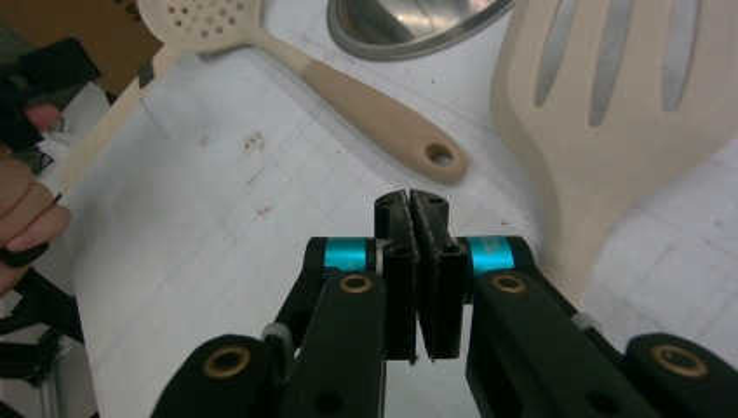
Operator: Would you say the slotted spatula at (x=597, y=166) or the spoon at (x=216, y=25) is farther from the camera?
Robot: spoon
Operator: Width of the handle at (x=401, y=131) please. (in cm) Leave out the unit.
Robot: 2.1
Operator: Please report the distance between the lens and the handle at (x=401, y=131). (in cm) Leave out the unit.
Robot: 17.0
